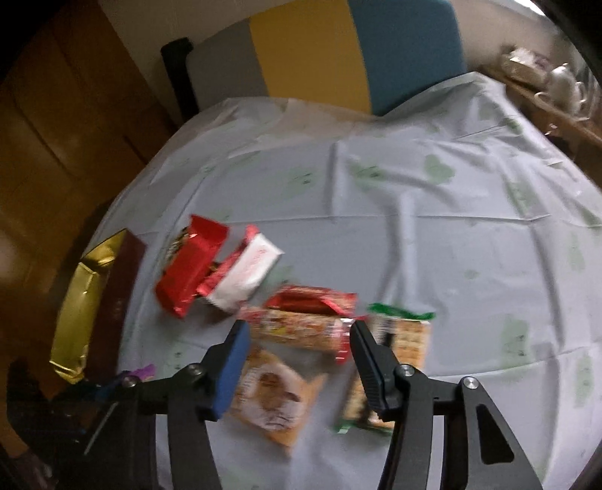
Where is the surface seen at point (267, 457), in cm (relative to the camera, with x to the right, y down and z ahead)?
(-2.6, 16.1, 14.2)

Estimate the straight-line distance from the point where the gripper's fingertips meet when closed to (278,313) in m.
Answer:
0.06

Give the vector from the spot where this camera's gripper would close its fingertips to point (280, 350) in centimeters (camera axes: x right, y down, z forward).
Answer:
(-1.7, 4.0, 6.5)

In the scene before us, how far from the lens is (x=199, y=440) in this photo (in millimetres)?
44

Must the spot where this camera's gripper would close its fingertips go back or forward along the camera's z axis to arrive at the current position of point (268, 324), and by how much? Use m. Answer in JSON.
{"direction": "forward", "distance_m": 0.055}

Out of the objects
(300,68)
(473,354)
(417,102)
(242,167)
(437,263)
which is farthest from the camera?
(300,68)

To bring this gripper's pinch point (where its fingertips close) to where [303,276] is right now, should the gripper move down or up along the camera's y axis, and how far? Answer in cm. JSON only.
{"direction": "up", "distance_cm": 2.4}

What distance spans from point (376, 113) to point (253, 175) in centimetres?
61.4

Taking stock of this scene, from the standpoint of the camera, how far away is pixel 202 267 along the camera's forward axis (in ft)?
0.72

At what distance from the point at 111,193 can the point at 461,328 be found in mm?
1417

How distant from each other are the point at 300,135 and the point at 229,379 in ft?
2.27

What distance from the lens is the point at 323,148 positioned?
0.33 meters

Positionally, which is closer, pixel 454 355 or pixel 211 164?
pixel 454 355

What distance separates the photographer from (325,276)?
0.22 metres

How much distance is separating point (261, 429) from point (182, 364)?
0.394ft

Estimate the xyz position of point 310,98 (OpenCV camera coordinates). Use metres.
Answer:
(0.042, -0.607, 0.695)

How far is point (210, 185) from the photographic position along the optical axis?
370 millimetres

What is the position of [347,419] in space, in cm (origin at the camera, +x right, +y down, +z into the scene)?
(3.5, 11.0, 13.5)

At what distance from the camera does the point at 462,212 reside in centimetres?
20.7

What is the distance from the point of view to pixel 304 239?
0.25 metres

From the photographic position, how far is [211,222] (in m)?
0.23

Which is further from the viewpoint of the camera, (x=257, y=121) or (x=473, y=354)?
(x=257, y=121)

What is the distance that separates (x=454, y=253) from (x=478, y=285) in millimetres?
41

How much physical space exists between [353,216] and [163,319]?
0.851ft

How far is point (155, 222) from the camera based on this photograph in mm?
376

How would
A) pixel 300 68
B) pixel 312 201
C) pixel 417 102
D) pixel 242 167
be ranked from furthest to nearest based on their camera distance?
1. pixel 300 68
2. pixel 417 102
3. pixel 242 167
4. pixel 312 201
